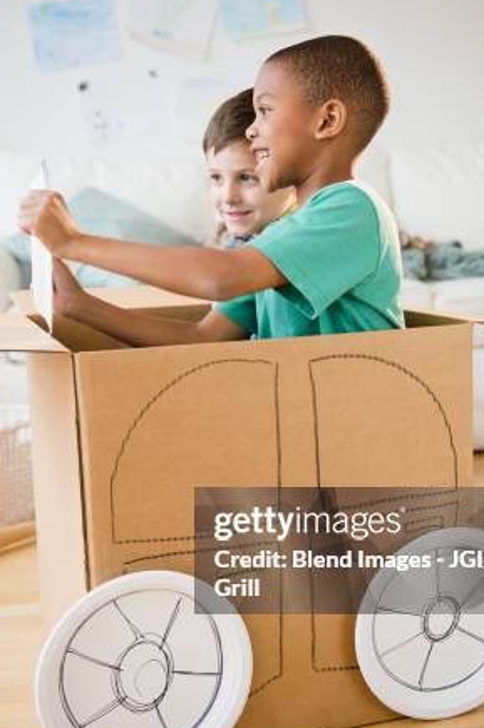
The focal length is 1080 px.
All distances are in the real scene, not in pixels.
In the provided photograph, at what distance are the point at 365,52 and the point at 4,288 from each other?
165cm

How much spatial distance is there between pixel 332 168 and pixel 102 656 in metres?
0.64

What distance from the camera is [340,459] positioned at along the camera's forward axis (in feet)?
4.00

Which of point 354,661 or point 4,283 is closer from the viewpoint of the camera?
point 354,661

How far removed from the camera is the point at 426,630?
1.26 m

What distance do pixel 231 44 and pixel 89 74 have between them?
1.67ft

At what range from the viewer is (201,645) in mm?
1196

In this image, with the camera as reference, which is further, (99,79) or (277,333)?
(99,79)

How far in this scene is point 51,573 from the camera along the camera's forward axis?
4.58 ft

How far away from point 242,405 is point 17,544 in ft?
3.42

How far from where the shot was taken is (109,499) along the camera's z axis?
1.15 metres

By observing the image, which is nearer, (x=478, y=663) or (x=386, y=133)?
(x=478, y=663)

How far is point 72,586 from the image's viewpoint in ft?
4.09

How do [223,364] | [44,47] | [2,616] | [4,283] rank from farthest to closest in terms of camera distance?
1. [44,47]
2. [4,283]
3. [2,616]
4. [223,364]

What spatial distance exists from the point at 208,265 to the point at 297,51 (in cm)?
32

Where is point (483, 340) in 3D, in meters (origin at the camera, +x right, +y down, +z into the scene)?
(0.60, -0.06, 2.65)

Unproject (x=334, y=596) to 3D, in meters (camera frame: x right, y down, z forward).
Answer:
(0.11, 0.27, 1.26)

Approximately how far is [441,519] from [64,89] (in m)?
2.90

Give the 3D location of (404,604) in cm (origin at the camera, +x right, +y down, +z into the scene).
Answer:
(19, 28, 125)

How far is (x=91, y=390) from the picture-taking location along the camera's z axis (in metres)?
1.13

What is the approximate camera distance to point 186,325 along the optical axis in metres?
1.47

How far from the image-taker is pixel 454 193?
11.1 feet

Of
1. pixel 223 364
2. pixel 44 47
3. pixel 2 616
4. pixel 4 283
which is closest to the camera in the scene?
pixel 223 364
